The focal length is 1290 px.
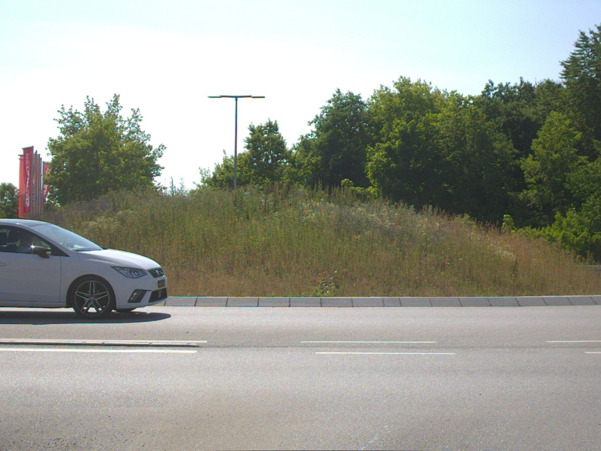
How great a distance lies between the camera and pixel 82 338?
15144 mm

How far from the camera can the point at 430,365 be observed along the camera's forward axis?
12681 mm

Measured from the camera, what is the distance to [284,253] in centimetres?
2792

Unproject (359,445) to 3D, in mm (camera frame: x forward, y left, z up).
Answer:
(8151, -375, -1380)

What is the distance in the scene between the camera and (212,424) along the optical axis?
888cm

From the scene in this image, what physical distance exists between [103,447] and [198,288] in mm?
18030

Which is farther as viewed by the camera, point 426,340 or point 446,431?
point 426,340

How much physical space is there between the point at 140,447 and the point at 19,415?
162cm

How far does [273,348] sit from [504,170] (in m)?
60.8

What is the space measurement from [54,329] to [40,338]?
1101 millimetres

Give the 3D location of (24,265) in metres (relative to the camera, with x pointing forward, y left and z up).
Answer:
(18.44, 3.94, -0.58)

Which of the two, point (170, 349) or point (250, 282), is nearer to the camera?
point (170, 349)

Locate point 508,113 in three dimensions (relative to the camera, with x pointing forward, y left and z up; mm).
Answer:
(79182, -12802, 6846)

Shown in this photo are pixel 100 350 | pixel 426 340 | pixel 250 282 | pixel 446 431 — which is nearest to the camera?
pixel 446 431

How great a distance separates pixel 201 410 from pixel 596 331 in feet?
28.6

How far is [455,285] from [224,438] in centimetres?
1828

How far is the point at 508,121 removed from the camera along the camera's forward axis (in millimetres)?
77899

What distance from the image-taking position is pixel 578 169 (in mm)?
69735

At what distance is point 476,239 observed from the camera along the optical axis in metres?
30.5

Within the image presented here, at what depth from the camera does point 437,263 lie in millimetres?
27527

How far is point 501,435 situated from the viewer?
28.3 feet

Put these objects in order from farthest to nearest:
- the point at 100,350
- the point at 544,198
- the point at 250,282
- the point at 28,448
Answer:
the point at 544,198 → the point at 250,282 → the point at 100,350 → the point at 28,448

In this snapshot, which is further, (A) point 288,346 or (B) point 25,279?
(B) point 25,279
